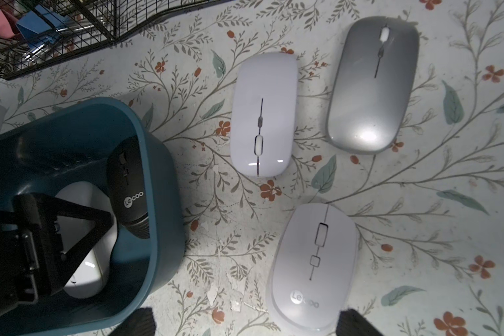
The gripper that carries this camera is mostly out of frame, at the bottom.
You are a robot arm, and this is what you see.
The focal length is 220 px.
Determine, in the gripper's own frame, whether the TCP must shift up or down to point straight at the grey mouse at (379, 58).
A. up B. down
A. up

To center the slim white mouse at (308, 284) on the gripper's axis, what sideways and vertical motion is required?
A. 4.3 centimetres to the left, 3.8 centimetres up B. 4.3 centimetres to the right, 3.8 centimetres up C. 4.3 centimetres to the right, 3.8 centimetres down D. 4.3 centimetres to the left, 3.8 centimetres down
C. 4.3 centimetres to the right, 3.8 centimetres down

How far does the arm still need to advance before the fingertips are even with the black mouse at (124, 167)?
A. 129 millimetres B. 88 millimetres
A. 129 millimetres

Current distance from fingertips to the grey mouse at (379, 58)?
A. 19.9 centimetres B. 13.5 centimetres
A. 19.9 centimetres

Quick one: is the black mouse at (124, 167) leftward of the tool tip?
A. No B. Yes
B. Yes

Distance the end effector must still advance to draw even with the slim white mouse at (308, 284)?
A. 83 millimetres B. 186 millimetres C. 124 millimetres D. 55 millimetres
D. 55 millimetres

